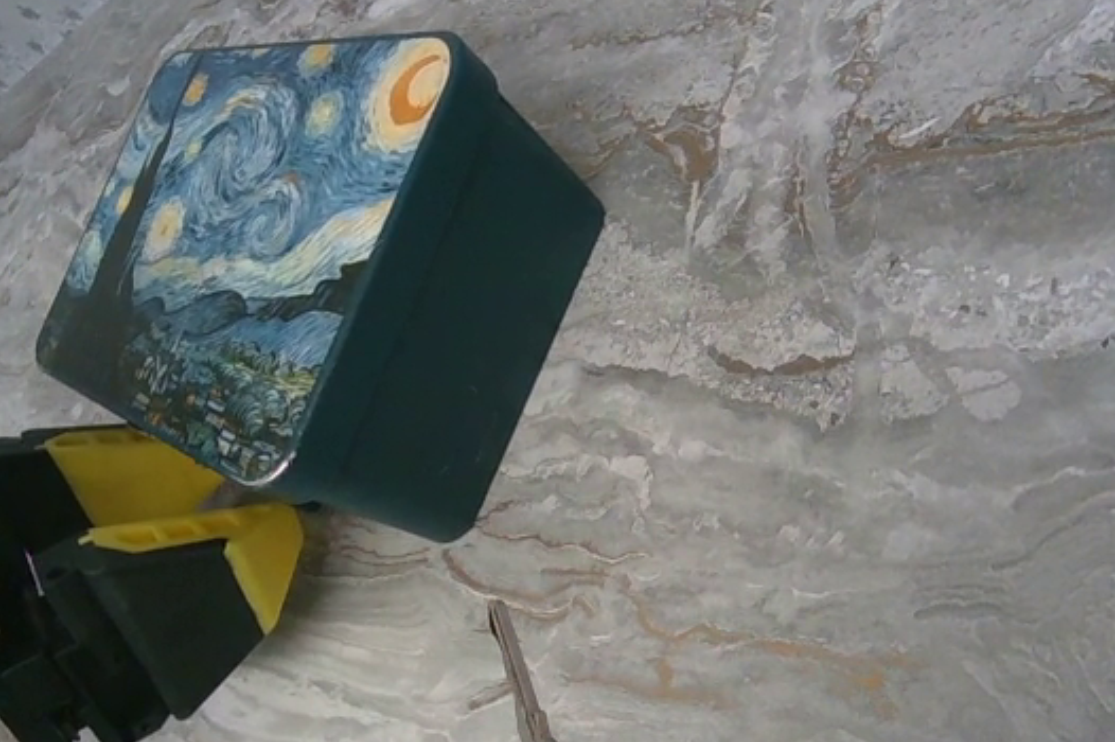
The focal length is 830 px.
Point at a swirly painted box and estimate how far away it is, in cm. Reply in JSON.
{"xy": [335, 246], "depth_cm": 21.4}
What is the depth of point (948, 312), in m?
0.20
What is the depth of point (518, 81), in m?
0.31
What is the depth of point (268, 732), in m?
0.29
